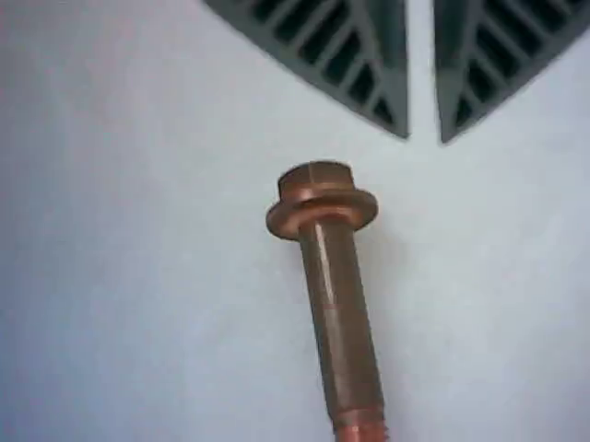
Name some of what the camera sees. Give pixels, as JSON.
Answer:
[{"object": "loose bolt", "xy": [329, 277]}]

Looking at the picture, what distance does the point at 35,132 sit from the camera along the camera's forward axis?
0.17 metres

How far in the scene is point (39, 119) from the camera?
0.536 feet

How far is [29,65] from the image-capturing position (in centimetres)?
15.3

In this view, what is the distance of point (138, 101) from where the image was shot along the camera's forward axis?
6.28 inches

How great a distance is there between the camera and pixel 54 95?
0.520ft

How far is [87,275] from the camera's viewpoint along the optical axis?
20.1 centimetres
